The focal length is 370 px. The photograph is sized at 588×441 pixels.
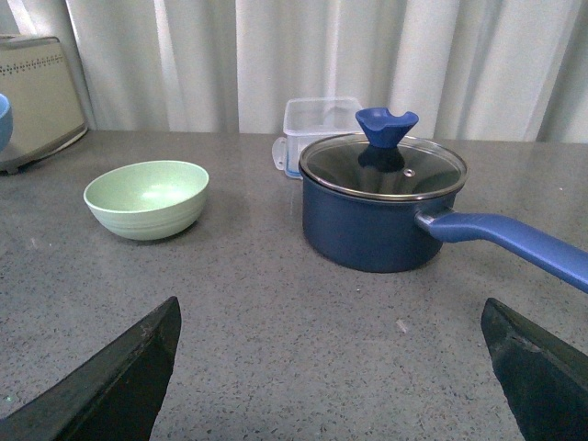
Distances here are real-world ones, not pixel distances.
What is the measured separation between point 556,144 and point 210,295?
0.728 m

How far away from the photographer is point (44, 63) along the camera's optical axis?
0.639 metres

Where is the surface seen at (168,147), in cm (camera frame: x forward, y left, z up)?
(69.0, 23.8, 14.7)

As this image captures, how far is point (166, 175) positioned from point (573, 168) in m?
0.651

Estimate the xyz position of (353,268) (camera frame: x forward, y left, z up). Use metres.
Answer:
(0.372, -0.060, -0.045)

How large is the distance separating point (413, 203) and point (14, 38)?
71.9 centimetres

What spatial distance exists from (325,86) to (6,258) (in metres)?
0.580

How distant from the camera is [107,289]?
0.347m

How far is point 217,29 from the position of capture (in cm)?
68.1

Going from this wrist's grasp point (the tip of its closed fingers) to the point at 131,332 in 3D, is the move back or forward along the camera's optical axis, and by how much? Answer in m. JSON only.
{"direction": "back", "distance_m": 0.018}

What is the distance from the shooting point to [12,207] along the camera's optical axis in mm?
489

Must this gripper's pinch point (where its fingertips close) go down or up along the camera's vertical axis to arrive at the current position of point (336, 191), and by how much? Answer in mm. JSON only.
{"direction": "up", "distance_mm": 53}

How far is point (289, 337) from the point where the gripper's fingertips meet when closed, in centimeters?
20.9

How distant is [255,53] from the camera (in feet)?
2.210

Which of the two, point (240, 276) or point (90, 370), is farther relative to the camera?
point (240, 276)

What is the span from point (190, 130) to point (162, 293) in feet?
1.671

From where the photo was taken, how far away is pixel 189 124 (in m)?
0.759

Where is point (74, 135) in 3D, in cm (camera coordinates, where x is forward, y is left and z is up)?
(72.7, 44.0, 17.9)

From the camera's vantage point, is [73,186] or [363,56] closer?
[73,186]

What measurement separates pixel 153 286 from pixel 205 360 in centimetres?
10.8

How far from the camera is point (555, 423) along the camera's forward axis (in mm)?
76

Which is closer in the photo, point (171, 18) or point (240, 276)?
point (240, 276)

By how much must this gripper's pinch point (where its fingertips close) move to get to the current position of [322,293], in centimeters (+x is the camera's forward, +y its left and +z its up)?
(24.2, -1.9, -4.2)

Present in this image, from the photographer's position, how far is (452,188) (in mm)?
331

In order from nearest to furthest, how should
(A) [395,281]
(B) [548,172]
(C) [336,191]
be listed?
1. (C) [336,191]
2. (A) [395,281]
3. (B) [548,172]

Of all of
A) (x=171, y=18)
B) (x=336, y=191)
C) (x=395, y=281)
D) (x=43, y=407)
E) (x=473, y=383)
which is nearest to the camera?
(x=43, y=407)

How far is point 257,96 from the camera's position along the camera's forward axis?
2.358 ft
